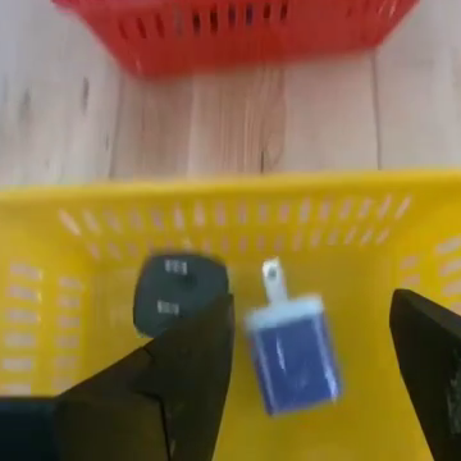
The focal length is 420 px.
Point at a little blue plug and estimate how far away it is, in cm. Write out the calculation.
Position in the image: (292, 348)
Edge pixels: (269, 259), (307, 409)
Span in pixels = sqrt((307 - 269)^2 + (409 - 259)^2) = 155 px
True span ≈ 5.2 cm
Distance = focal length * true span / span in pixels = 420 * 5.2 / 155 = 14.1 cm
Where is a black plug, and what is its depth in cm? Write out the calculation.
Position in the image: (172, 290)
Edge pixels: (133, 308), (215, 261)
Span in pixels = sqrt((215 - 133)^2 + (308 - 261)^2) = 95 px
True span ≈ 3.0 cm
Distance = focal length * true span / span in pixels = 420 * 3.0 / 95 = 13.3 cm
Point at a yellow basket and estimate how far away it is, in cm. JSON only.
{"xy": [33, 218], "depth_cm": 12.7}
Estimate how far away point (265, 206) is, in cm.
13.5
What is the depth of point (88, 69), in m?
0.197
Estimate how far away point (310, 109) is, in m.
0.199
